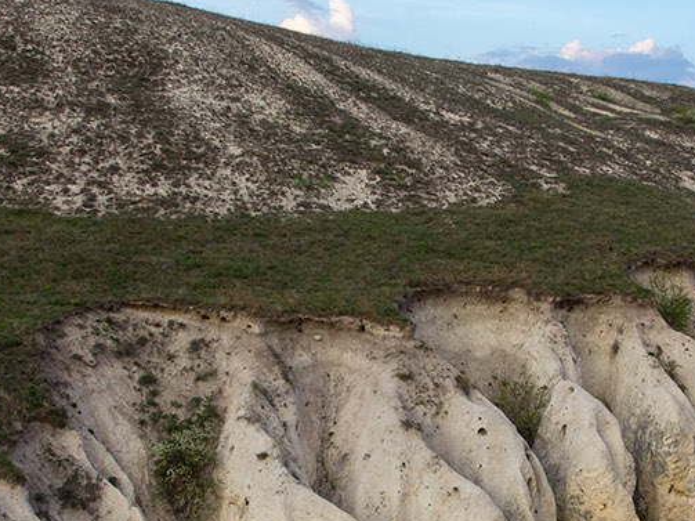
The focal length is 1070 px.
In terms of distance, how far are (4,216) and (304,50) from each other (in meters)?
20.8

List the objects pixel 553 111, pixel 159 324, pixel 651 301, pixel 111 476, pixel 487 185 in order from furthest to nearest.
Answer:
pixel 553 111
pixel 487 185
pixel 651 301
pixel 159 324
pixel 111 476

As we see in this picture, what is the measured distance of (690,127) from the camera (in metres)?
46.5

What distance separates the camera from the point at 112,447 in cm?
1854

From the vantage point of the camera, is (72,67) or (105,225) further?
(72,67)

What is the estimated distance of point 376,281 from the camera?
23453mm

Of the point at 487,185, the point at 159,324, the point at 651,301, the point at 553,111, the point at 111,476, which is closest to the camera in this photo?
the point at 111,476

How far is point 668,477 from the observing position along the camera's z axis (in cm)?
2142

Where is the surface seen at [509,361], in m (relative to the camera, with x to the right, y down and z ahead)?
(3.57, 2.22, 23.15)

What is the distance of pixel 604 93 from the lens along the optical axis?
55062 mm

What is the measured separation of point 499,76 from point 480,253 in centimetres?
3039

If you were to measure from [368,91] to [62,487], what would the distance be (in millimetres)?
25918

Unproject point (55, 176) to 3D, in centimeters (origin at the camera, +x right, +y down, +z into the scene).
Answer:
(-735, -207, 2838)

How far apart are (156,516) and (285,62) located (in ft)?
82.8

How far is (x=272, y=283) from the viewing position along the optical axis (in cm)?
2270

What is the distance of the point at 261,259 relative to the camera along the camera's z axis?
79.9 feet

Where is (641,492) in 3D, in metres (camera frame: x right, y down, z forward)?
(6.23, 4.89, 21.75)

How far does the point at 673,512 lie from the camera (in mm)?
21386

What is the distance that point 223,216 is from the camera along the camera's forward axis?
27324 millimetres

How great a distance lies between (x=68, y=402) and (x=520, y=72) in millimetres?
44459

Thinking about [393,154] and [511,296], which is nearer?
[511,296]

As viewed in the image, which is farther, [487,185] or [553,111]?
[553,111]

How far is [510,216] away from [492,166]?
5550 mm
